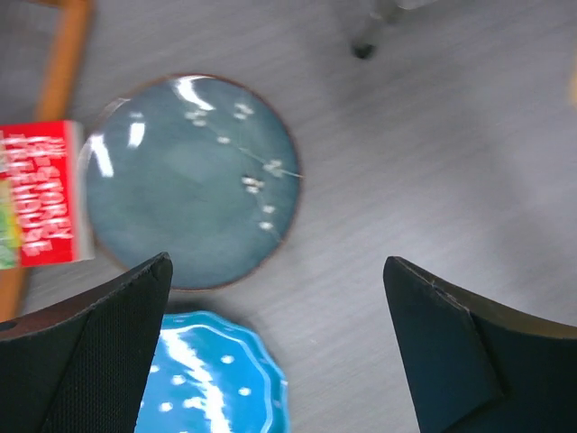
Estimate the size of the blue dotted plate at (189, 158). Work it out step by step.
Real size ≈ 20.5 cm
Opposite edges: (86, 195), (299, 168)
Size in the image = √((299 - 86)² + (195 - 168)²) = 215 px
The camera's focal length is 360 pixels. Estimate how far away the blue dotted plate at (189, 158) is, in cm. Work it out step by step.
Distance = focal length × real size / size in the image = 360 × 20.5 / 215 = 34.3 cm
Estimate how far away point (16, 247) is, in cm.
30.7
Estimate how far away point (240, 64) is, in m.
0.375
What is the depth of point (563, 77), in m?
0.404
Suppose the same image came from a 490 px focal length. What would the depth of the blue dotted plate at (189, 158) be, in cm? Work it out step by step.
Distance = focal length × real size / size in the image = 490 × 20.5 / 215 = 46.7 cm
